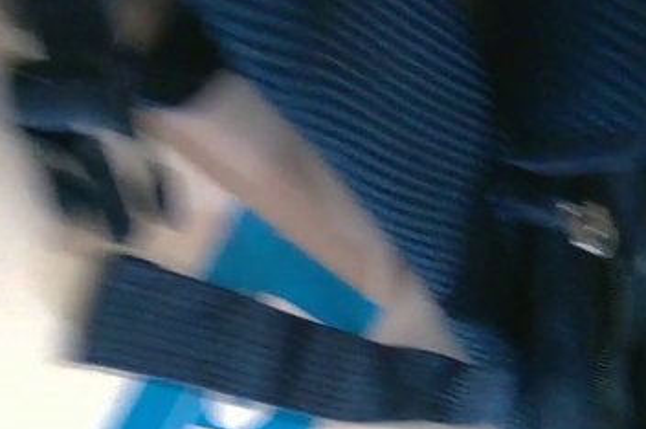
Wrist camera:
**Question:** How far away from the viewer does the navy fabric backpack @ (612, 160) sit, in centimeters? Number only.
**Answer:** 17.3

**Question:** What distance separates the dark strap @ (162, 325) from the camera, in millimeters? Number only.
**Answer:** 159

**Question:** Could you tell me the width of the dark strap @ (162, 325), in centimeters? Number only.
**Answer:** 2.4

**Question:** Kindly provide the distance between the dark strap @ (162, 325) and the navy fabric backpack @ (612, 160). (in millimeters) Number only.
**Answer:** 114

